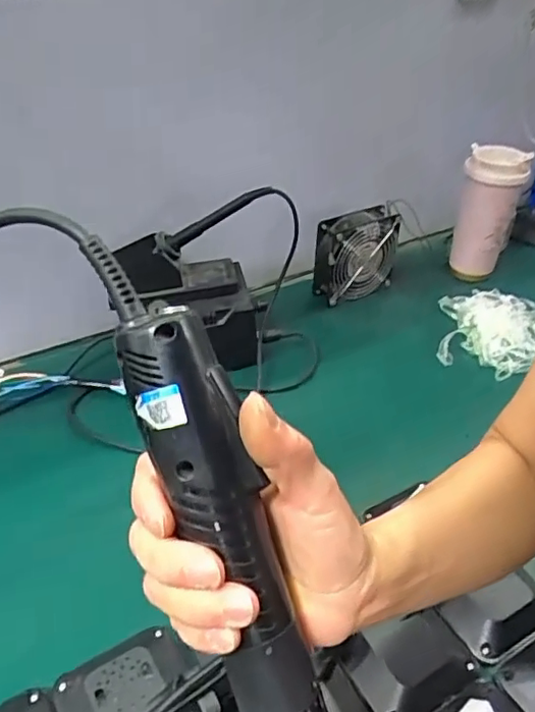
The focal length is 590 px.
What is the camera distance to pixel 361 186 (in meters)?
0.902

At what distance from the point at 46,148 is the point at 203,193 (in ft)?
0.766

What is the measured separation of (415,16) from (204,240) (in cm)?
43.6

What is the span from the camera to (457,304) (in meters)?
0.835

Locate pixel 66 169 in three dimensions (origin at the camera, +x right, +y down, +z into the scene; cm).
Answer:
(-18.9, -17.5, 55.4)

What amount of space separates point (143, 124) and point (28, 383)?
332 millimetres

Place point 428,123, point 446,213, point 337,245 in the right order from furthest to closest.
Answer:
1. point 446,213
2. point 428,123
3. point 337,245

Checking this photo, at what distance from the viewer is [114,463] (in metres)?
0.607

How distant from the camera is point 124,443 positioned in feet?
2.061

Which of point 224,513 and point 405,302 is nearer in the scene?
point 224,513

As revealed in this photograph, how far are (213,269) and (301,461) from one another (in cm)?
53.7

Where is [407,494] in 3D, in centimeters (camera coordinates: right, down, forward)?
(13.3, 13.2, 57.1)

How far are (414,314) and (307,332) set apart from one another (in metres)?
0.180

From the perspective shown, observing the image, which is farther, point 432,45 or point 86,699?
point 432,45

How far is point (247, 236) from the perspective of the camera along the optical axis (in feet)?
2.411

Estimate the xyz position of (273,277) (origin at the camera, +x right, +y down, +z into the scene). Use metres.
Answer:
(0.009, -0.116, 0.877)

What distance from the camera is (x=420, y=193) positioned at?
964mm

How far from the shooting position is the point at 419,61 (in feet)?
2.736

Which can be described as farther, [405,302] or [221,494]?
[405,302]

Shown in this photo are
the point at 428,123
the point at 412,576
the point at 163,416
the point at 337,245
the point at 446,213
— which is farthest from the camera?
the point at 446,213

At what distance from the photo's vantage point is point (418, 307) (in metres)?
0.863

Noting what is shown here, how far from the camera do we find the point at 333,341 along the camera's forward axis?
77.6cm

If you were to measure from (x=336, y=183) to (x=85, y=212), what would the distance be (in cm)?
40.2
